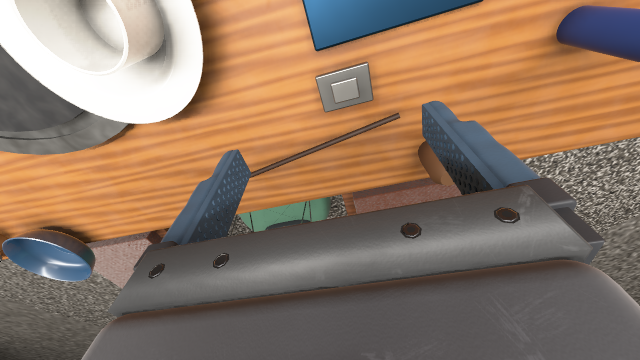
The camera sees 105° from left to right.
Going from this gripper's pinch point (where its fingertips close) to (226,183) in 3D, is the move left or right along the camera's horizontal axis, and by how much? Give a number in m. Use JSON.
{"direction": "left", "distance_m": 0.055}

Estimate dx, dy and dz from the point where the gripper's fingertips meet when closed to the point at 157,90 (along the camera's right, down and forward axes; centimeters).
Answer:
(-23.5, -10.3, 19.7)

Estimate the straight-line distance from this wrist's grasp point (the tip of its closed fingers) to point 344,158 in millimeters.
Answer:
313

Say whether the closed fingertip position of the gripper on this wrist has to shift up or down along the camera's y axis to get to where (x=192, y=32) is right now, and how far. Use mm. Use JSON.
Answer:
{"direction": "up", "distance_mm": 157}

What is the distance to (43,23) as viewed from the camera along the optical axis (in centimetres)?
25.3

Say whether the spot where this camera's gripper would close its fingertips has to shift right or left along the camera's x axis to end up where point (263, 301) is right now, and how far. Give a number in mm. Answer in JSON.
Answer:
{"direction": "left", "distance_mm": 17}

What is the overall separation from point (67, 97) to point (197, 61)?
0.208 metres

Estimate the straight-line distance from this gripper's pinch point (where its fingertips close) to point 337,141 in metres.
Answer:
0.281

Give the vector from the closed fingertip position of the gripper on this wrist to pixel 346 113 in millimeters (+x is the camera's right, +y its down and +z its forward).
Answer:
(39, -87, 255)

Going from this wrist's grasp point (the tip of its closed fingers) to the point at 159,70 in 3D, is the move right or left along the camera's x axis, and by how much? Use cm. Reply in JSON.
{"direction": "left", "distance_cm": 22.7}

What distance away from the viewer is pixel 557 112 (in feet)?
1.310

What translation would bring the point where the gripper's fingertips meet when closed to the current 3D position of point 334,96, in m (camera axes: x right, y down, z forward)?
(0.017, -0.103, 0.220)

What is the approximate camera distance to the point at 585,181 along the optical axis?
56.49 inches

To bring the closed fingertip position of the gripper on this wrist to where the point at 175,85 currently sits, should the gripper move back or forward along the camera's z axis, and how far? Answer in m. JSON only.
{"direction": "forward", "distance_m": 0.191}

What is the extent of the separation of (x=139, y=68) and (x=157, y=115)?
6.4 centimetres

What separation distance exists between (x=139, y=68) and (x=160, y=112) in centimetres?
6.1

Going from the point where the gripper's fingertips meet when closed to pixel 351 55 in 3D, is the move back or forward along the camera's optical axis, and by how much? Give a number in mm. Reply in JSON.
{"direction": "forward", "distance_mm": 201}

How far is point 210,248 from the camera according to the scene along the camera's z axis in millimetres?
72

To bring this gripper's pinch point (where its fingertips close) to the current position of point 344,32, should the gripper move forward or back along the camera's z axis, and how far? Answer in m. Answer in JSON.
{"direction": "forward", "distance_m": 0.176}

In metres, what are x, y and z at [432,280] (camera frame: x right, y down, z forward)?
(0.022, 0.020, 0.048)
